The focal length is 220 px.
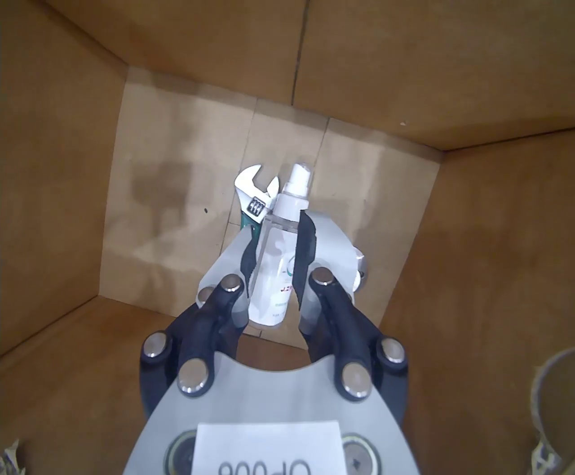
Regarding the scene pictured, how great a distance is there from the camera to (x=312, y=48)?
0.331 ft

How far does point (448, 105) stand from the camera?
112 mm

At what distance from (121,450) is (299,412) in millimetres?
136

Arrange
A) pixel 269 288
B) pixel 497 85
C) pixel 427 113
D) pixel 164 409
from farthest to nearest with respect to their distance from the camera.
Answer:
pixel 269 288 → pixel 427 113 → pixel 497 85 → pixel 164 409

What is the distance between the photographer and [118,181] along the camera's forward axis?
0.194m

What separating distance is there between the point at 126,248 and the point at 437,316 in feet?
0.901

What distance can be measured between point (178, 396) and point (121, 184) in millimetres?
203

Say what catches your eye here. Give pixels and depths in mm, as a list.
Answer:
- adjustable wrench (252, 198): 188 mm
- white spray bottle (287, 211): 168 mm

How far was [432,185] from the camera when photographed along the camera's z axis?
188 mm

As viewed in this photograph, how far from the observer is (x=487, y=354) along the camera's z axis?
0.363 feet

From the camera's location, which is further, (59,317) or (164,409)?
(59,317)

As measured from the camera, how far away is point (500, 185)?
123 mm

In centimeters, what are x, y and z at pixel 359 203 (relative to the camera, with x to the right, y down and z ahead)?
(7.3, -2.4, 19.8)

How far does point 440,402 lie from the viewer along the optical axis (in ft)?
0.435

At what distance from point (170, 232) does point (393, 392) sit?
0.661 ft

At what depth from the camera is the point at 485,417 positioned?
0.101 meters

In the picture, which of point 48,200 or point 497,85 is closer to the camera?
point 497,85

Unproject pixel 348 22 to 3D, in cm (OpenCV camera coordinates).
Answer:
(2.7, -8.2, 7.9)
